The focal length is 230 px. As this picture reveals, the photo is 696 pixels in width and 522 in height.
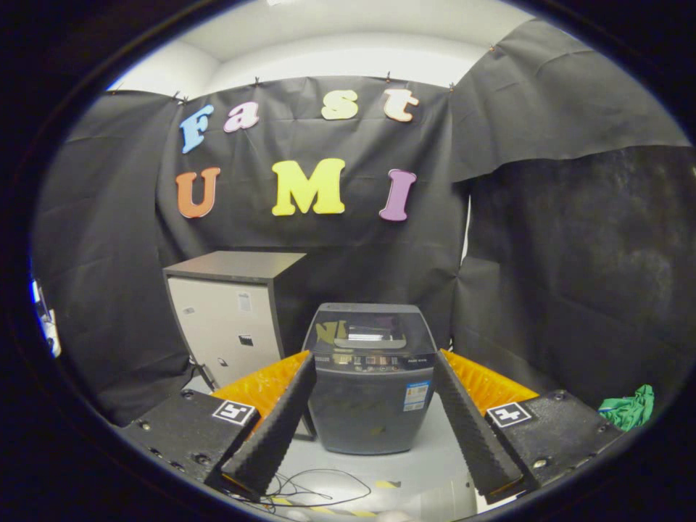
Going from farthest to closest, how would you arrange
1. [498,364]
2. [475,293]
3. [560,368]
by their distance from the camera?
[475,293] > [498,364] > [560,368]

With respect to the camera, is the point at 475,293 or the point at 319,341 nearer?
the point at 319,341

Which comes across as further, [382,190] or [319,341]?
[382,190]

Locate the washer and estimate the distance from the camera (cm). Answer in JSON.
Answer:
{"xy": [370, 377], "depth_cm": 53.0}

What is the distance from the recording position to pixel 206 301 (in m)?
0.533

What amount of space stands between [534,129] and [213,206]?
1431 mm

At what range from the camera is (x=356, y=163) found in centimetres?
104.1

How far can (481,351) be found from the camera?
83.0 centimetres

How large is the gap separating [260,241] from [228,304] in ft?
2.081

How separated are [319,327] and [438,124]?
1270 millimetres

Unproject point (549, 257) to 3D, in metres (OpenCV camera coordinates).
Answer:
(0.637, -0.015, 0.537)

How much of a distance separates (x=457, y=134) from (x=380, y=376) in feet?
4.030

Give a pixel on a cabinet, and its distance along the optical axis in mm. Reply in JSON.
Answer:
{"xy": [228, 319], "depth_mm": 545}

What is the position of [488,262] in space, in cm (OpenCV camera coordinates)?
(60.3, 0.8, 88.1)

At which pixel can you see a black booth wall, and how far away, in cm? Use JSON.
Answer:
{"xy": [562, 276], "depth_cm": 48.6}

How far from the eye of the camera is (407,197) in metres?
1.097

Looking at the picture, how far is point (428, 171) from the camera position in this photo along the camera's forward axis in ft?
3.452

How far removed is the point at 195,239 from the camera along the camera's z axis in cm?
107.9

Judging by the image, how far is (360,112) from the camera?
3.227 ft

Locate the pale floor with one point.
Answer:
[432,457]

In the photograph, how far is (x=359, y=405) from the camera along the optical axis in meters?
0.564

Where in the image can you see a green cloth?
(628,407)
